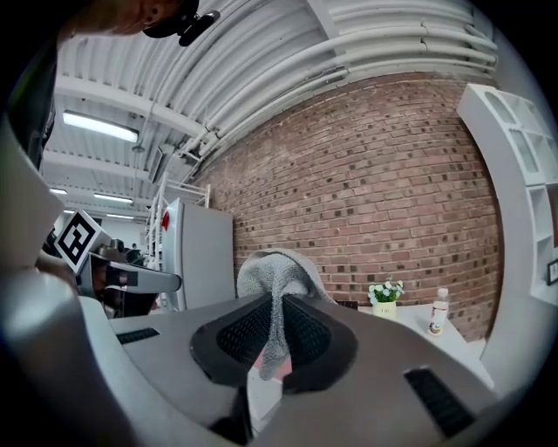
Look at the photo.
Checking the soft grey cloth at 277,267 against the surface at 187,282, the one with less depth is the soft grey cloth at 277,267.
The camera sees the surface at 296,220 at a depth of 96 cm.
The surface at 165,269 sits 93 cm from the camera.
The Euclidean distance from the soft grey cloth at 277,267 to the surface at 165,269 measures 135 cm.
